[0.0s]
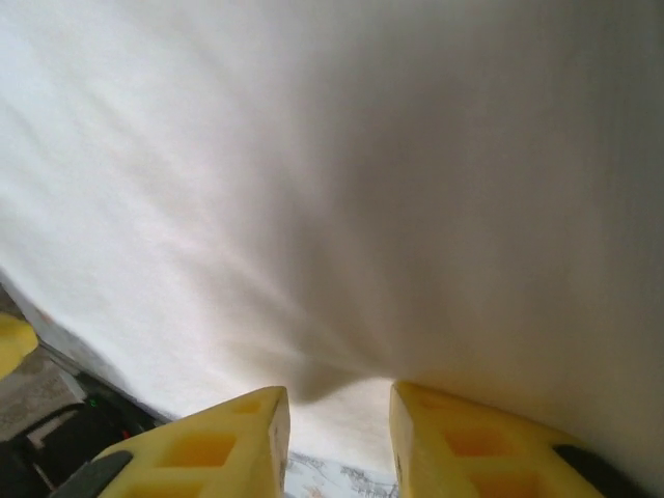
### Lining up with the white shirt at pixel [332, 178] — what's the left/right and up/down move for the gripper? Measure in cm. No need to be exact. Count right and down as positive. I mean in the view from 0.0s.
+0, -5

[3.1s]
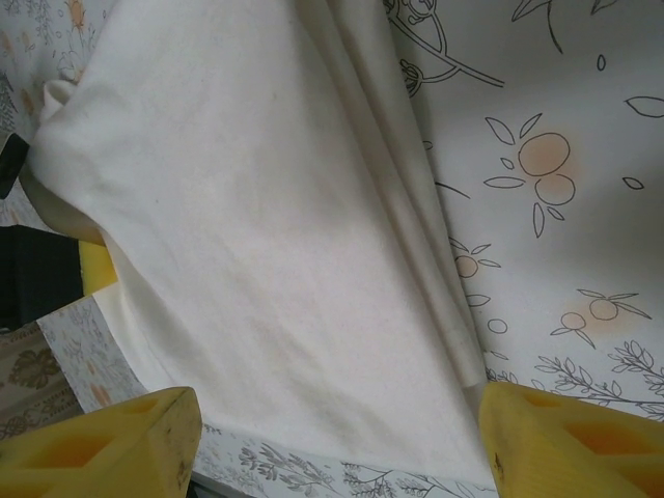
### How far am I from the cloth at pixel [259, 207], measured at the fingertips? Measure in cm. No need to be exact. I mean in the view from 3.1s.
9

